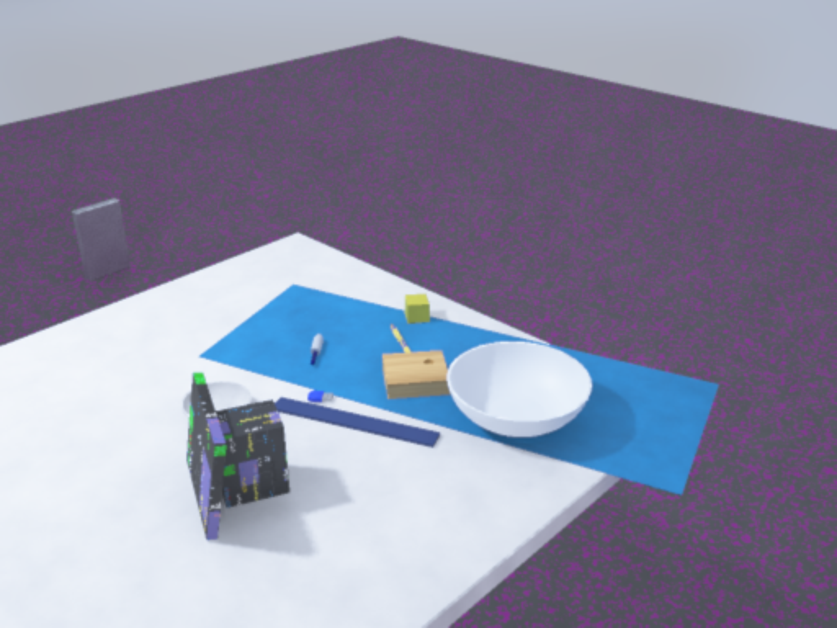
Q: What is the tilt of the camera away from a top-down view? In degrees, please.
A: 61
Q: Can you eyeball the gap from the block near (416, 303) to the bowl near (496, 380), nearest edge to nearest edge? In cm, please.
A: 16
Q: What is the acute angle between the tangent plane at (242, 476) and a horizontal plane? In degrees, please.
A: 90
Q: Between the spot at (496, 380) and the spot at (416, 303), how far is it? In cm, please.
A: 20
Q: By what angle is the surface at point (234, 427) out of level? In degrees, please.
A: 1
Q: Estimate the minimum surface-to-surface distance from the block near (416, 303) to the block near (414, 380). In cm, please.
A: 11
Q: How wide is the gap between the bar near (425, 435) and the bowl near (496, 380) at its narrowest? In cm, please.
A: 4
